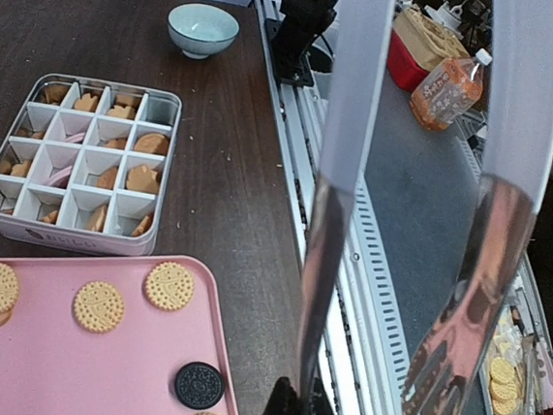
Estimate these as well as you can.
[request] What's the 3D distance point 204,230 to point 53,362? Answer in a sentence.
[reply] Measured in 3D, the distance from point 204,230 to point 53,362 is 20.8 centimetres.
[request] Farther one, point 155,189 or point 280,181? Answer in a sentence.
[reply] Between point 155,189 and point 280,181, the greater distance from the camera belongs to point 280,181.
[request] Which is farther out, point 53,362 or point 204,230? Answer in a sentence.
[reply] For point 53,362 versus point 204,230, the deeper object is point 204,230.
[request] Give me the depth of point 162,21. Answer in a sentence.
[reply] Along the camera's viewing axis, point 162,21 is 48.8 centimetres out.
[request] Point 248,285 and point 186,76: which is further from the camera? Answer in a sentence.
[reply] Looking at point 248,285 and point 186,76, the one further back is point 186,76.
